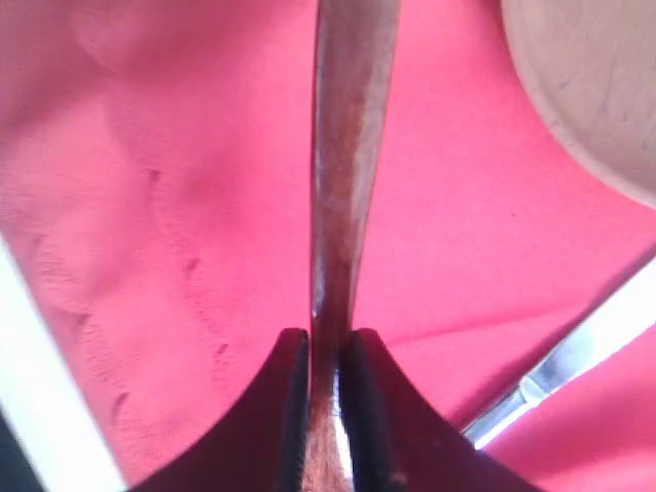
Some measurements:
- Which is farther away in this picture, the point at (185, 405) or the point at (630, 243)? Format: JSON
- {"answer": "point at (185, 405)"}
- Which is farther away in this picture, the point at (600, 372) or the point at (59, 467)? Format: JSON
- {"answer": "point at (59, 467)"}
- How much is the distance from the point at (600, 372) to the point at (630, 243) (cm)? Format: JSON
- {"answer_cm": 4.7}
- distance camera the point at (75, 282)
Measure in cm. Format: JSON
- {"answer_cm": 19.8}
- Tell me the distance between the camera and the point at (93, 65). Measure in cm. Format: JSON
- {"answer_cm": 17.9}
- How far does the point at (169, 121) lie from the point of view of this shot (cm)? Format: JSON
- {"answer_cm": 18.1}
- Distance of the point at (185, 405) relative to the point at (93, 65) (cm)? Format: JSON
- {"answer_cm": 13.3}
